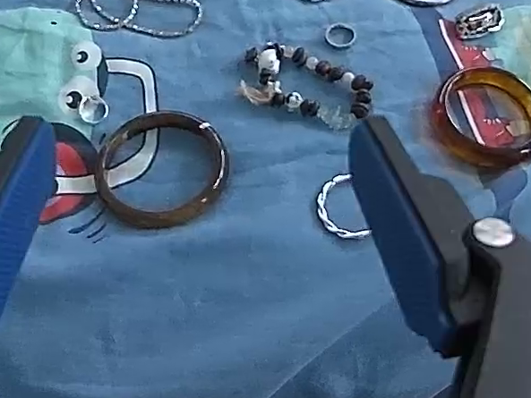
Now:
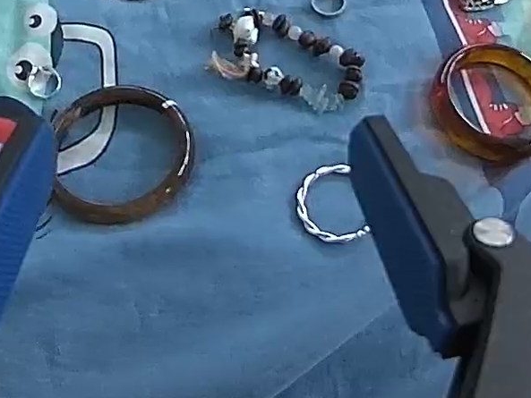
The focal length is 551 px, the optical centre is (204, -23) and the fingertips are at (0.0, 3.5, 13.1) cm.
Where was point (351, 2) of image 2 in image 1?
[361, 35]
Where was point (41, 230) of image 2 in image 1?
[97, 235]
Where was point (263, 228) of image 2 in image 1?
[290, 228]
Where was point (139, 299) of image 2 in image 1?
[184, 291]
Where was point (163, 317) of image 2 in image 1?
[205, 305]
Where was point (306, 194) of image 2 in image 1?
[325, 199]
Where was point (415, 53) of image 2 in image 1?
[417, 77]
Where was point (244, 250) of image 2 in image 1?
[274, 247]
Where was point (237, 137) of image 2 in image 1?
[265, 152]
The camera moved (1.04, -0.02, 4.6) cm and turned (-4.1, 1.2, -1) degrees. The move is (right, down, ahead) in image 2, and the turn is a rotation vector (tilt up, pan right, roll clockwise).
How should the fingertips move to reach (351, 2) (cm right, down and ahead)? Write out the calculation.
Match in image 1: (361, 35)
Lens distortion: small
With the camera's turn undone = (361, 35) rotated by (4.1, -1.2, 1) degrees = (347, -2)
Disparity in x = 347 - 351 = -4 px, too small to triangulate
Depth ≈ 32.1 cm
Right of the camera ≈ 8.8 cm
Down from the camera ≈ 1.5 cm
From the fingertips = (right, down, depth) - fingertips = (8.8, 1.5, 32.1) - (0.0, 3.5, 13.1) = (8.8, -2.0, 19.0) cm
Between the fingers? no
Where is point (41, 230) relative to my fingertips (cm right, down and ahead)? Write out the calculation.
Match in image 1: (97, 235)
Lens distortion: too large to triangulate
Depth ≈ 22.8 cm
Right of the camera ≈ -7.5 cm
Down from the camera ≈ 11.7 cm
From the fingertips = (right, down, depth) - fingertips = (-7.5, 11.7, 22.8) - (0.0, 3.5, 13.1) = (-7.5, 8.2, 9.7) cm
Between the fingers? no
